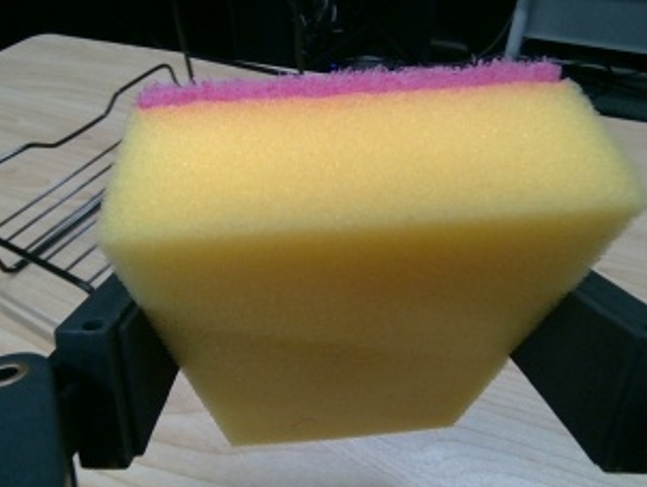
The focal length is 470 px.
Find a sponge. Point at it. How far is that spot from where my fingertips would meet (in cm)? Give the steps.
Where the fingertips would meet: at (346, 284), depth ≈ 11.2 cm
Sponge: at (358, 219), depth ≈ 5.1 cm
Ahead = object depth - fingertip depth = 5.1 - 11.2 = -6.1 cm
Right of the fingertips ≈ -0.4 cm
Down from the fingertips ≈ -1.1 cm
Straight-line distance = √(ahead² + right² + down²) = √((-6.1)² + (-0.4)² + (-1.1)²) = 6.2 cm
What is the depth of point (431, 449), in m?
0.20
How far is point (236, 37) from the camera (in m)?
1.50
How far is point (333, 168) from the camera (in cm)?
5.3
